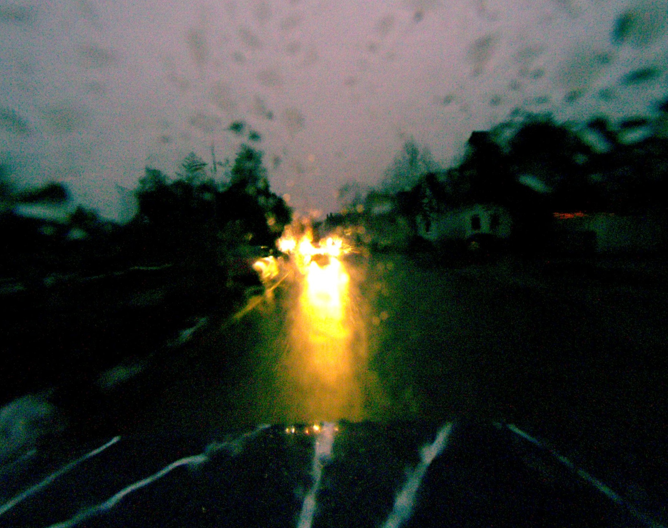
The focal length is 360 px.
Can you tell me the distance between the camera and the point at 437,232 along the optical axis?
43469 millimetres

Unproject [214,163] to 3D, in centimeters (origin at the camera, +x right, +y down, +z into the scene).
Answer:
(-683, -577, 2005)

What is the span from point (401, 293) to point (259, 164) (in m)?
36.4

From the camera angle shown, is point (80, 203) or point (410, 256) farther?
point (80, 203)

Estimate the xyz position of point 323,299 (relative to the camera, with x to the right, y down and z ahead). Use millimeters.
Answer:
(-303, 1038, 10497)

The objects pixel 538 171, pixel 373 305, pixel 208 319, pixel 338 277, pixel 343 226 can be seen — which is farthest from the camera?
pixel 343 226

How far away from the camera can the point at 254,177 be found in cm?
4280

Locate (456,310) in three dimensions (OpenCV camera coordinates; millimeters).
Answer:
(2888, 1080, 8487)

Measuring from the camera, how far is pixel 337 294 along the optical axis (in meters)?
11.2

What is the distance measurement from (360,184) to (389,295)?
183 feet

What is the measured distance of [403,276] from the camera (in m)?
16.3

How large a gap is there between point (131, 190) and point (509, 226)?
34834 millimetres

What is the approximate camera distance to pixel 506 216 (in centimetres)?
2843

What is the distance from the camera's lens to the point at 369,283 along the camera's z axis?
46.2 ft

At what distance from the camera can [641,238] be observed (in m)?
19.1

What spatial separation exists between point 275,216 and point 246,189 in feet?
19.7

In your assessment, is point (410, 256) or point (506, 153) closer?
point (506, 153)

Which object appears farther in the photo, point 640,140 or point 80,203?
point 80,203

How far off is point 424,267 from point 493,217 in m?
13.5

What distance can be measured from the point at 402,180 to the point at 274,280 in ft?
65.2

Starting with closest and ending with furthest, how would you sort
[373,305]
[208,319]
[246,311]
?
[208,319]
[246,311]
[373,305]

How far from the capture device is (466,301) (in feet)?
31.7

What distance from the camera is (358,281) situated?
15.0 meters
